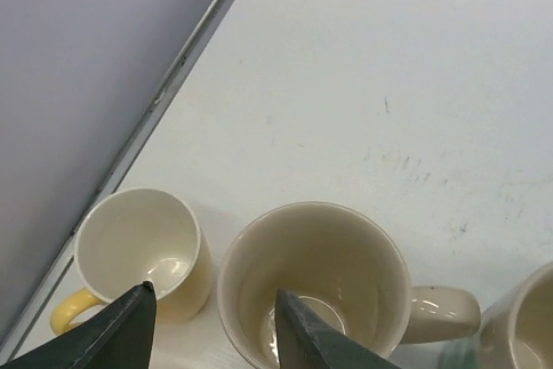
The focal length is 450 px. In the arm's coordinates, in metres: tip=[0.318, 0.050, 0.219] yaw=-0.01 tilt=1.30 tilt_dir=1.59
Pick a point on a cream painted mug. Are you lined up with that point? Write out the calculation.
Cream painted mug: at (538, 334)
Going straight down, the gripper lands at: (234, 341)
Offset right in the image ≈ 0.190 m
Offset up in the image ≈ 0.021 m
Image right, in the arm's axes = (cos(yaw), sin(yaw)) = (cos(-0.01), sin(-0.01)) = (1.000, -0.010)
Image up, in the arm's axes = (-sin(yaw), cos(yaw)) = (0.010, 1.000)
Move = offset right · image right + offset up · image up = 0.190 · (1.000, -0.010) + 0.021 · (0.010, 1.000) = (0.190, 0.019) m
New position = tip + move = (0.318, 0.050) + (0.190, 0.019) = (0.508, 0.069) m
Length of the move = √(0.190² + 0.019²) = 0.191 m
Lined up (within 0.02 m)? 0.191 ≥ 0.02, so no
